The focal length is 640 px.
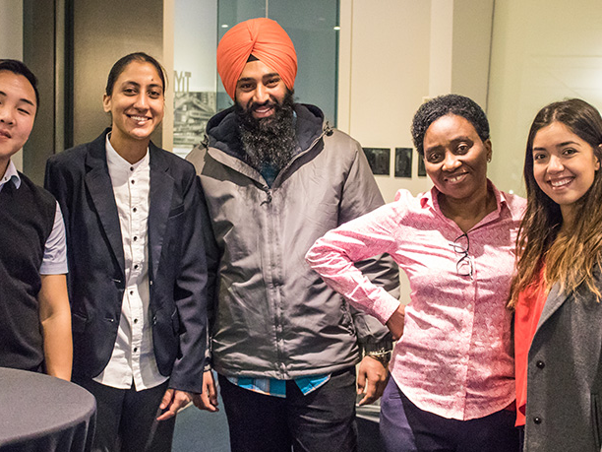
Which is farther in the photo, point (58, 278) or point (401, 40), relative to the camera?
point (401, 40)

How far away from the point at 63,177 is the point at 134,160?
23 cm

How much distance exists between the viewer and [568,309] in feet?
5.02

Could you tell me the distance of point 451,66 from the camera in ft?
12.0

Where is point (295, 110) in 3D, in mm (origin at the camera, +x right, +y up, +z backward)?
(-20, 411, -2286)

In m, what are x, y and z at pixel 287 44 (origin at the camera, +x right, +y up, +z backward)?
(-0.05, 0.65, -2.28)

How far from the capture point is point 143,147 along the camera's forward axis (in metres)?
2.10

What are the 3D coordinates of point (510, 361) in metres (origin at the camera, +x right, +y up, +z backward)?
(0.56, -0.36, -1.73)

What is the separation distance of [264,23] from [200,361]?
120 centimetres

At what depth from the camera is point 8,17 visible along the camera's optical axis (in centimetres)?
290

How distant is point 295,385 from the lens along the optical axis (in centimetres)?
203

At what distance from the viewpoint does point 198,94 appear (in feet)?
14.1

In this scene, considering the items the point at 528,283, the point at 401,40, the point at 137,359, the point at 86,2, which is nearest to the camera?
the point at 528,283

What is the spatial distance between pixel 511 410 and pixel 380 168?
2.59 meters

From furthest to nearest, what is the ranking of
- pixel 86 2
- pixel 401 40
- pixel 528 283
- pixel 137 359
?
1. pixel 401 40
2. pixel 86 2
3. pixel 137 359
4. pixel 528 283

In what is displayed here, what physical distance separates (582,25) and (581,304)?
71.6 inches

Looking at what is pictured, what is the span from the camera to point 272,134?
2148 millimetres

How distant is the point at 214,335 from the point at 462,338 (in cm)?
82

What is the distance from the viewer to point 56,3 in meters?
3.33

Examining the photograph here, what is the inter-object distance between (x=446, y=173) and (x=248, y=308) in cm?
75

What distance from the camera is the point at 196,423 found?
3.92 meters

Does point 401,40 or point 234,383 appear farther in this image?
point 401,40
